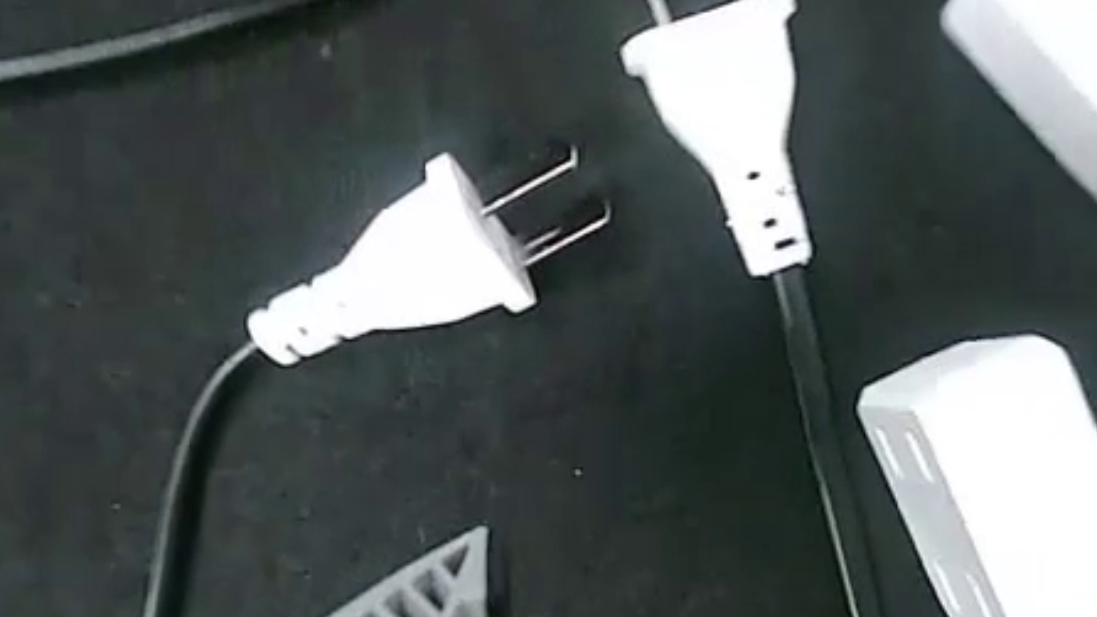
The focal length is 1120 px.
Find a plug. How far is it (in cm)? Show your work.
Pixel: (716, 67)
Edge pixels: (650, 92), (795, 84)
Span in pixels = √((795 − 650)² + (92 − 84)²) = 145 px
Actual span ≈ 2.0 cm
Distance = focal length × actual span / span in pixels = 1120 × 2.0 / 145 = 15.4 cm
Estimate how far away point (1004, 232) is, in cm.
17.0
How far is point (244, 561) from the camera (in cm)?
16.9
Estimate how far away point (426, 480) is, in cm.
16.9
